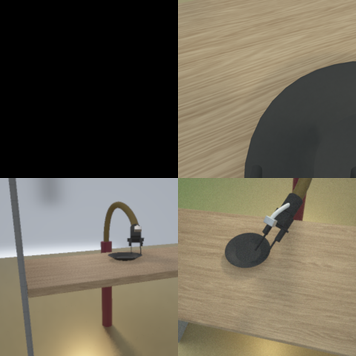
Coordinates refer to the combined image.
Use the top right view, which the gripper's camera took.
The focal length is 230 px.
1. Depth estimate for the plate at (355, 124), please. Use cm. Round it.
16
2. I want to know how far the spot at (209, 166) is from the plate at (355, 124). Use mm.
102
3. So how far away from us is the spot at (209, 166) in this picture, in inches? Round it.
6
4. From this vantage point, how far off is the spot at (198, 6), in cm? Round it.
30
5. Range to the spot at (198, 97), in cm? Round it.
19
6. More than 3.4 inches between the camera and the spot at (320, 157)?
yes
